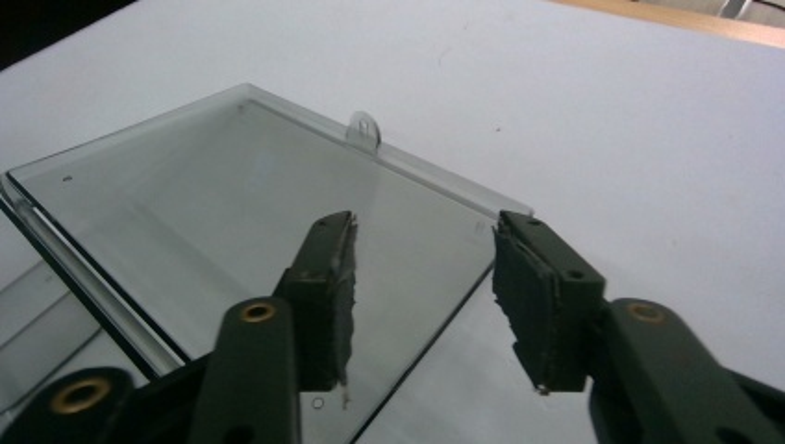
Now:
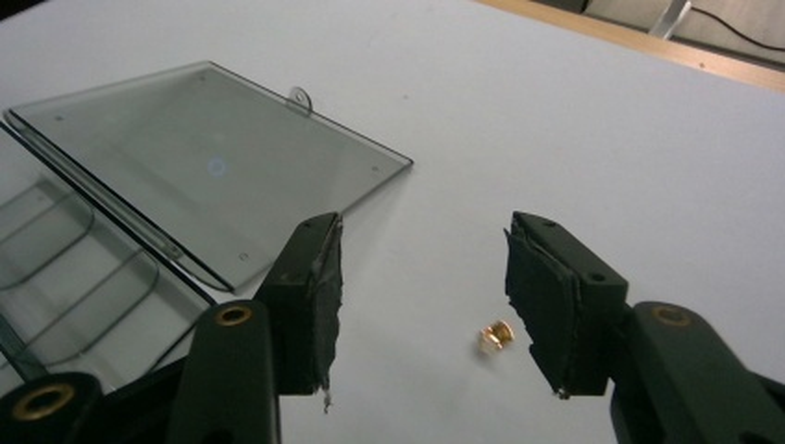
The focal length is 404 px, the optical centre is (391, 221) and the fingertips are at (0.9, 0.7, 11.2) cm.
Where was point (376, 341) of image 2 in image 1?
out of view
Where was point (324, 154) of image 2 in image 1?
[402, 203]
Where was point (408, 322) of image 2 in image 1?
out of view
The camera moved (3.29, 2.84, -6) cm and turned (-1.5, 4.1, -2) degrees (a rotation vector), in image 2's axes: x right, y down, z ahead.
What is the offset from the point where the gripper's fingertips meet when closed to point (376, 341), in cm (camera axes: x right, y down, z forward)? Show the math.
Same point in image 1: out of view, so can't triangulate
Depth ≈ 17.7 cm
Right of the camera = (x - centre x) * depth / focal length = (376 - 391) * 17.7 / 404 = -0.7 cm
Down from the camera = (y - centre y) * depth / focal length = (341 - 221) * 17.7 / 404 = 5.3 cm
Offset = (right, down, depth) - fingertips = (-0.7, 5.3, 17.7) - (0.9, 0.7, 11.2) = (-1.6, 4.6, 6.5) cm
Between the fingers? no
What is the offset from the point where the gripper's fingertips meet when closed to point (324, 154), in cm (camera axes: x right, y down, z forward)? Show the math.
Same point in image 1: (402, 203)
Lens distortion: small
Corrected for the turn = (402, 203) rotated by (1.5, -4.1, 2) degrees = (374, 192)
Parallax in x = 374 - 324 = 50 px
Pixels from centre = 374 - 391 = -17 px
Depth = (focal length * move right - pixels from centre * move ahead) / parallax = (404 * 3.29 - (-17) * (-6)) / 50 = (1329.16 - 102) / 50 = 1227.16 / 50 = 24.5 cm
Right of the camera = (x - centre x) * depth / focal length = (324 - 391) * 24.5 / 404 = -4.1 cm
Down from the camera = (y - centre y) * depth / focal length = (154 - 221) * 24.5 / 404 = -4.1 cm
Offset = (right, down, depth) - fingertips = (-4.1, -4.1, 24.5) - (0.9, 0.7, 11.2) = (-5.0, -4.8, 13.3) cm
Between the fingers? no
